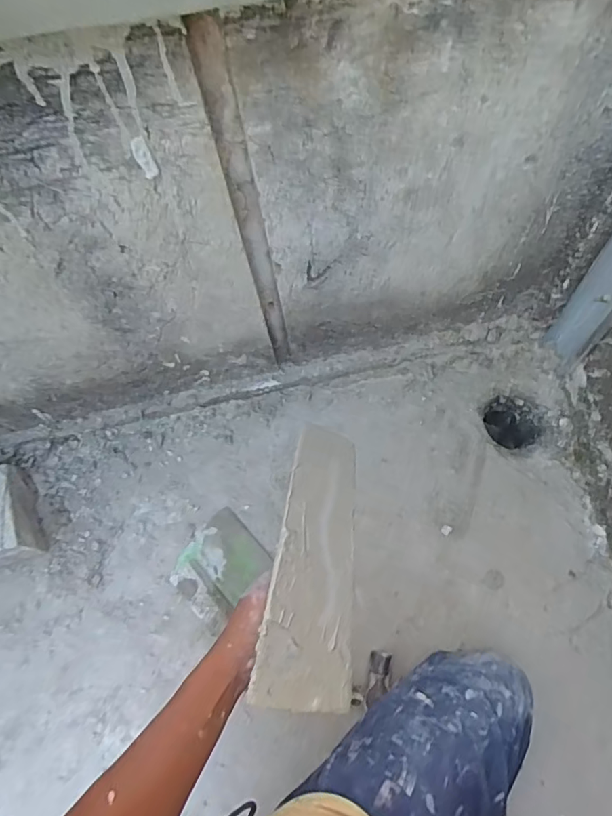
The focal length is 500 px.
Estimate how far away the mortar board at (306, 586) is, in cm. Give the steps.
Edge pixels: (348, 439), (293, 711)
Real span ≈ 29.9 cm
Span in the image = √((348 - 293)² + (711 - 439)²) = 278 px
Depth = focal length · real span / span in the image = 500 · 29.9 / 278 = 53.8 cm
